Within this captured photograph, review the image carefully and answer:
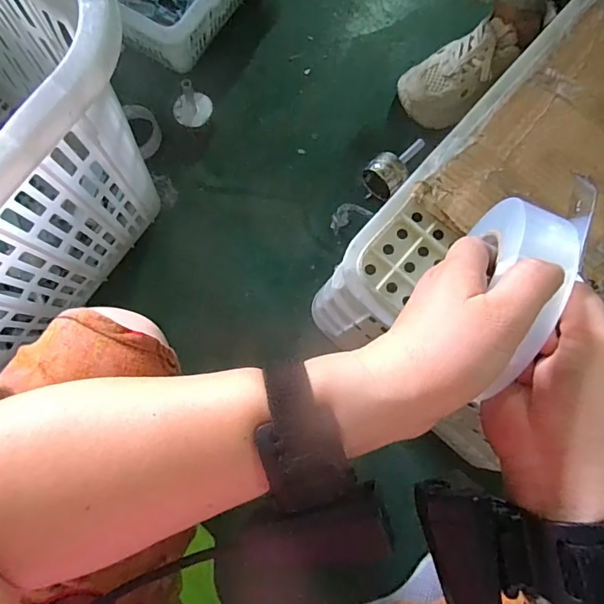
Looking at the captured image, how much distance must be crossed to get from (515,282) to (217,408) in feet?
0.468

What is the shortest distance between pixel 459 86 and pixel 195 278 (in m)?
0.496

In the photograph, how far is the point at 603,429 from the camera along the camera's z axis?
0.212m

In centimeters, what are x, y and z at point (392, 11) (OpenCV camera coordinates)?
(16.2, -52.3, 80.2)

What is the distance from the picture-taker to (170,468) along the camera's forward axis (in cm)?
18.8

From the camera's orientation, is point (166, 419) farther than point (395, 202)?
No

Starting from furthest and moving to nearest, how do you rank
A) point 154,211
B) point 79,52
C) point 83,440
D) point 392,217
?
point 154,211 → point 392,217 → point 79,52 → point 83,440

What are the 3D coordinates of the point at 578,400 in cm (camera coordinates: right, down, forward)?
(12.3, 4.4, 21.6)

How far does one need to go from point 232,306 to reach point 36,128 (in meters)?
0.421

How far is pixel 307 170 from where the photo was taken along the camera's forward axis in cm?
73.2

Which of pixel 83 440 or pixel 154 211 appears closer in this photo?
pixel 83 440

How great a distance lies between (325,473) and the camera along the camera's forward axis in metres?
0.203

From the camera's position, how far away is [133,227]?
2.093ft

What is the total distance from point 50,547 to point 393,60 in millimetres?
841

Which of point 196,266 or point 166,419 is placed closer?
point 166,419

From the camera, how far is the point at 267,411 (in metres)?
0.199

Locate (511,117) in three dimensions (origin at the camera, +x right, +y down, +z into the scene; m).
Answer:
(0.202, -0.179, 0.446)

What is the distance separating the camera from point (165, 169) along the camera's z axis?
701mm

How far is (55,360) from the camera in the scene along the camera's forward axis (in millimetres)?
244

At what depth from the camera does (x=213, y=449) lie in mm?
192

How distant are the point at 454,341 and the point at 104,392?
15.7cm

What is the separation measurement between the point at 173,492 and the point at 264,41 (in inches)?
30.74

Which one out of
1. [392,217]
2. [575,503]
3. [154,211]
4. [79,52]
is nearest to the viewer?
[575,503]
